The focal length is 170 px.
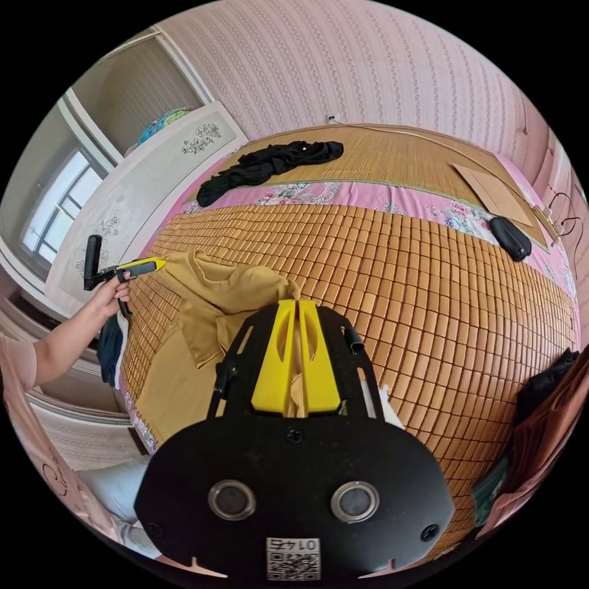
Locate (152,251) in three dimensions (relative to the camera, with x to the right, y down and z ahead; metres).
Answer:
(-0.789, -0.270, 0.758)

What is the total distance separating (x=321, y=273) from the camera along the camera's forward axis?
35.5cm

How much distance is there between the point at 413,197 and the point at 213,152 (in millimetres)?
1430

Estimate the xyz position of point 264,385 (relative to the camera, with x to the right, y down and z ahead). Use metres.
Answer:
(-0.012, 0.035, 0.065)

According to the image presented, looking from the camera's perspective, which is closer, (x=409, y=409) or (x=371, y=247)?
(x=409, y=409)

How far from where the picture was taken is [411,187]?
38.6 cm

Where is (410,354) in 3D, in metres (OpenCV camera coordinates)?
(0.193, 0.090, 0.239)

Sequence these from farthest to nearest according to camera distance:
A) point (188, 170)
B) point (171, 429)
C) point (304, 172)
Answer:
point (188, 170)
point (304, 172)
point (171, 429)

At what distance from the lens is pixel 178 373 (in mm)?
367

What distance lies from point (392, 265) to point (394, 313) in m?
0.101

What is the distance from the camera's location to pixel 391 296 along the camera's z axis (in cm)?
29.0

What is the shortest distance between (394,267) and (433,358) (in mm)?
185

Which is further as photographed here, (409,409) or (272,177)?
(272,177)

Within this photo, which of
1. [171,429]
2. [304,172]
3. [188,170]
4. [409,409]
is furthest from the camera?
[188,170]

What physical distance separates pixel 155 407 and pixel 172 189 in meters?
1.248

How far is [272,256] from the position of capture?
16.47 inches

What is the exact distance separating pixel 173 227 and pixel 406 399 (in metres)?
1.143

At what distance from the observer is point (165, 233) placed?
0.782m

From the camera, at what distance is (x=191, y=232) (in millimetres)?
646

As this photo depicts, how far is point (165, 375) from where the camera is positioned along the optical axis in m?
0.379

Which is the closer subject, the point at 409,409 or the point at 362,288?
the point at 409,409

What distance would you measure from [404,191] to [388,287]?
13.43 inches

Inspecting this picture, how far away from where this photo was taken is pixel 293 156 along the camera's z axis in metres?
0.594
